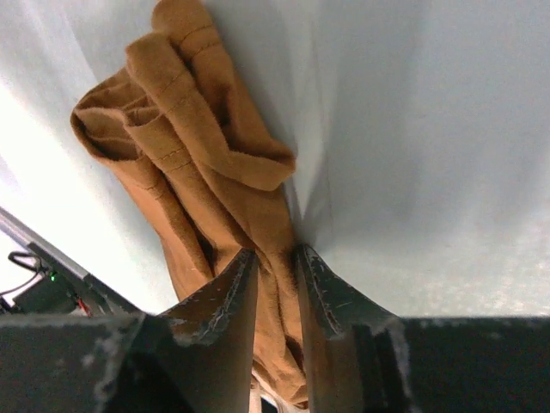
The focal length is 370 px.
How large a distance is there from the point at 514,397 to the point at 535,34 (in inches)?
2.67

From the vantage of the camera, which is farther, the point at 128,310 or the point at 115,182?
the point at 128,310

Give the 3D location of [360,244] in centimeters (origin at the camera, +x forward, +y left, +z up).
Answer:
(12.9, -3.0, -1.3)

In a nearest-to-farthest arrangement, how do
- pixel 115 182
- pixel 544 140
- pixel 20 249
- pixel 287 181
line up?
pixel 544 140 < pixel 287 181 < pixel 115 182 < pixel 20 249

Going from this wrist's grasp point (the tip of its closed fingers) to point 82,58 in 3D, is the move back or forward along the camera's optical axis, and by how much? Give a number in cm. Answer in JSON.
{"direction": "forward", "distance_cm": 2.3}

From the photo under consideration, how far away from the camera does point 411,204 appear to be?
107 millimetres

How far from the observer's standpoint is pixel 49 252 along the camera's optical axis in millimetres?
498

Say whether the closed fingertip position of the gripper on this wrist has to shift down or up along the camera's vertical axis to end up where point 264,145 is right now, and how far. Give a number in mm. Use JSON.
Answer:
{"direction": "up", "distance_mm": 37}

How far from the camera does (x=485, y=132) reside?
0.083 meters

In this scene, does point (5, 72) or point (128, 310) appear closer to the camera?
point (5, 72)

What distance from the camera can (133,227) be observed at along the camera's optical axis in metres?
0.257

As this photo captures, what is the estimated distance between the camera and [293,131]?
0.118 metres

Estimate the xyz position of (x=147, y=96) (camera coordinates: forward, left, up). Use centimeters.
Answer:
(12.2, 4.2, 3.6)

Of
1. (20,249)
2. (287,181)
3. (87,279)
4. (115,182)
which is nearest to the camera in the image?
(287,181)

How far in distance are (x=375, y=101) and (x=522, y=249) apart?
5.4cm

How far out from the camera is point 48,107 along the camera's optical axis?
9.00 inches

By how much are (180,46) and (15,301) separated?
50.5 centimetres

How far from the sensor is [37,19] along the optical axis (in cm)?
17.7

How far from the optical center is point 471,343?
0.033 metres

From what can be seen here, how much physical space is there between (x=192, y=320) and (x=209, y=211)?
63 mm

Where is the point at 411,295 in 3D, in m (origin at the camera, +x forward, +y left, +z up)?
(0.127, -0.047, -0.031)

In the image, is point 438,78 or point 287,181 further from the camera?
point 287,181

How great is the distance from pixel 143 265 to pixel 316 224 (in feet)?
0.651

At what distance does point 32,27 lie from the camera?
18.6 cm

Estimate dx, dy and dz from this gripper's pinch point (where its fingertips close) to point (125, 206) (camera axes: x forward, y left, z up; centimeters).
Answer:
(9.4, 10.0, 1.8)

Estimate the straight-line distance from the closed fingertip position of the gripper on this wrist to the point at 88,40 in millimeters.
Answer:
122

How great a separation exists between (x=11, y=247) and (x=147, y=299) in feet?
1.851
